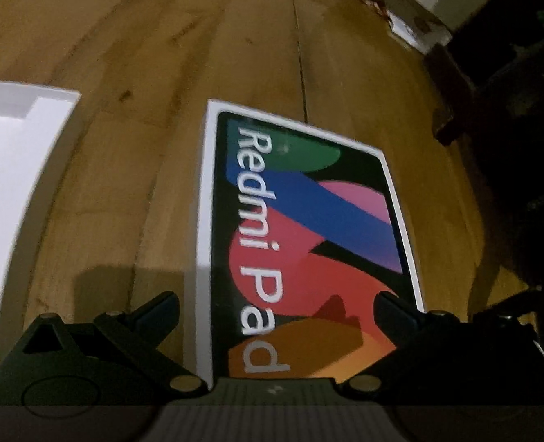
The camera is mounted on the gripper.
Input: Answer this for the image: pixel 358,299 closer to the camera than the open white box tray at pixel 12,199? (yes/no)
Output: no
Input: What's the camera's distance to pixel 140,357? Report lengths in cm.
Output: 6.9 cm
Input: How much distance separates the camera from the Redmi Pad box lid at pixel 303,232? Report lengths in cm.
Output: 19.3 cm
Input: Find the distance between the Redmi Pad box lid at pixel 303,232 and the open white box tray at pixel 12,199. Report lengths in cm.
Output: 18.2 cm
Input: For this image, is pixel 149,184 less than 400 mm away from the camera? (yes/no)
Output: yes
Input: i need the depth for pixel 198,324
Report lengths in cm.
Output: 14.0 cm
